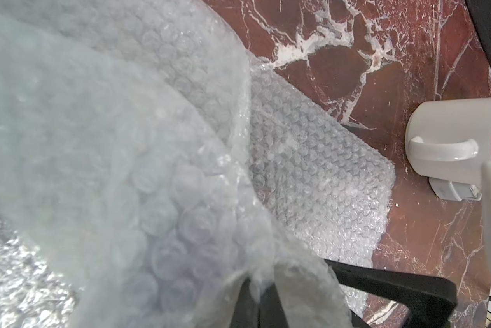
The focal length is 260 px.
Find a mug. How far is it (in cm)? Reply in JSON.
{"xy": [461, 133], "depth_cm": 25.0}
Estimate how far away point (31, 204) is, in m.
0.12
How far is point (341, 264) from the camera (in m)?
0.15
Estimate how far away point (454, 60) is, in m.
0.36
